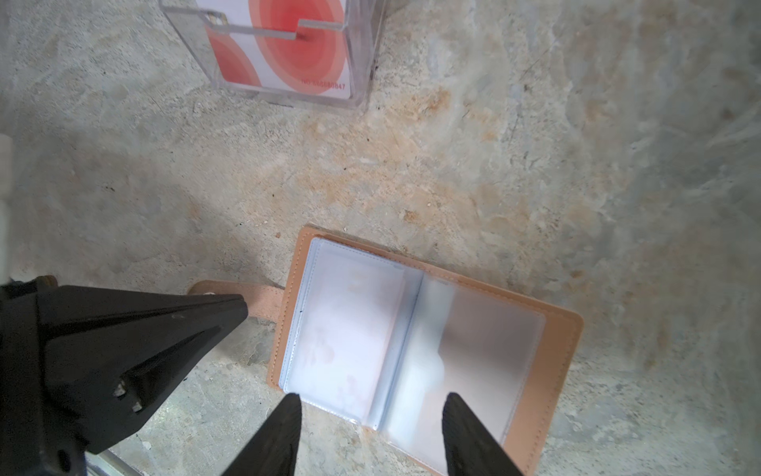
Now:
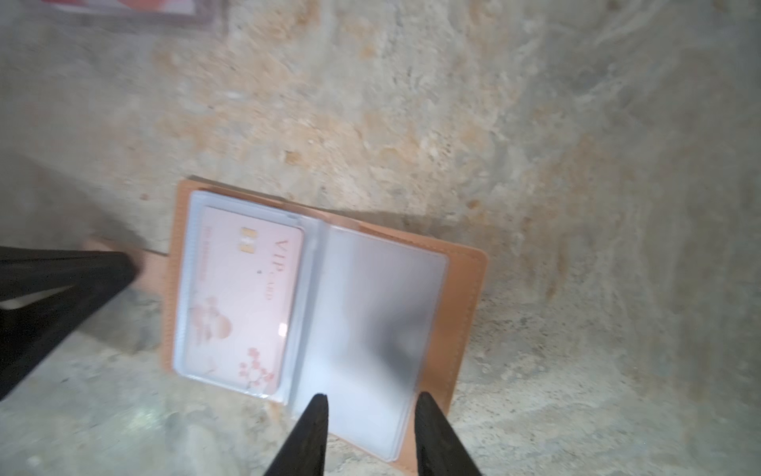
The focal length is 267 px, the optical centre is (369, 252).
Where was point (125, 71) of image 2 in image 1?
[278, 134]
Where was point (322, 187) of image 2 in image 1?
[435, 244]
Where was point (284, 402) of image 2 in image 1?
[375, 428]
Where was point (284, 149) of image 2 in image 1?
[404, 208]
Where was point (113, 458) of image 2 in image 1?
[215, 456]
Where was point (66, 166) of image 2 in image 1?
[217, 203]
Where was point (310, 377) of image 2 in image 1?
[401, 408]
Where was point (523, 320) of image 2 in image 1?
[619, 386]
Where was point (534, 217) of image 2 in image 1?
[636, 292]
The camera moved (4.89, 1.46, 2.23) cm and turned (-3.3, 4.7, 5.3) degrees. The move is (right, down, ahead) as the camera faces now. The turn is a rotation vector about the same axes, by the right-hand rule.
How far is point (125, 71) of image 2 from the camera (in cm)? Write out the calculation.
Same point in image 1: (278, 134)
Lens distortion: small, but non-square pixels can throw off triangulation
Estimated depth: about 14.1 cm
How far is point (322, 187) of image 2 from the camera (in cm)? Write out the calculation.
Same point in image 1: (435, 244)
Lens distortion: small
Corrected for the turn = (435, 244) rotated by (3.3, -4.7, -5.3) degrees = (411, 224)
Shift in x = 411 - 322 = 89 px
Pixels from centre = 411 - 369 = 42 px
Depth = (focal length * move right - pixels from centre * move ahead) / shift = (267 * 4.89 - 42 * 2.23) / 89 = (1305.63 - 93.66) / 89 = 1211.97 / 89 = 13.6 cm
